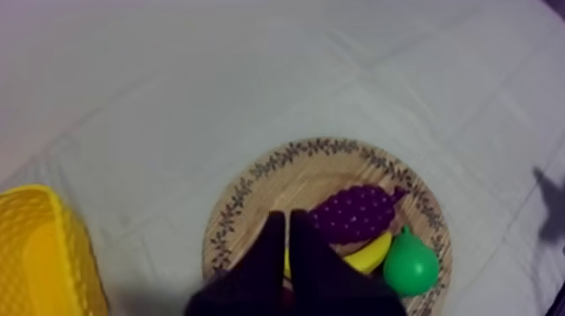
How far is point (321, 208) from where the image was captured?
40.1cm

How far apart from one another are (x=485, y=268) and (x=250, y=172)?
375 millimetres

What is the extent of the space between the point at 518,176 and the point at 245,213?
1.489 ft

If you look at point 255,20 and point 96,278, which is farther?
point 255,20

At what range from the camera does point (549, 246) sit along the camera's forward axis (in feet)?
1.276

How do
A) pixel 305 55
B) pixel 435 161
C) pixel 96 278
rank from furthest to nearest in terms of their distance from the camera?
pixel 305 55, pixel 435 161, pixel 96 278

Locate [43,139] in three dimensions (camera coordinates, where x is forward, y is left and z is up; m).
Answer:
(0.480, 0.441, 0.038)

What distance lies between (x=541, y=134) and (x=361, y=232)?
0.444 m

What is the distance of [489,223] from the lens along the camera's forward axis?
1.368ft

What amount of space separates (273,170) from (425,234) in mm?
233

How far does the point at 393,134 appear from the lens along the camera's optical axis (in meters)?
0.488

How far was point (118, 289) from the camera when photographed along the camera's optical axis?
38.5 cm

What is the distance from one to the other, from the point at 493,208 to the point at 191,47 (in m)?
0.597

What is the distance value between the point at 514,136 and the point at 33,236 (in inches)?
32.46

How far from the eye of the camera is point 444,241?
1.316 feet

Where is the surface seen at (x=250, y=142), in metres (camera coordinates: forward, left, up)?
(0.485, 0.047, 0.027)

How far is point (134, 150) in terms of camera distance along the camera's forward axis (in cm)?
48.0

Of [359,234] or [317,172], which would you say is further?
[317,172]

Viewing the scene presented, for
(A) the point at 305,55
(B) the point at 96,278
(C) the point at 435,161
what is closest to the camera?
(B) the point at 96,278

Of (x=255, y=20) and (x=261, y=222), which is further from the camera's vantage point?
(x=255, y=20)

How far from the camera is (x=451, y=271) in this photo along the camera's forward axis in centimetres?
39.0

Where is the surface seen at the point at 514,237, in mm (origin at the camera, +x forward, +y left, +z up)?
(403, -362, -121)

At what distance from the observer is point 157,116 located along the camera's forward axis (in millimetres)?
506
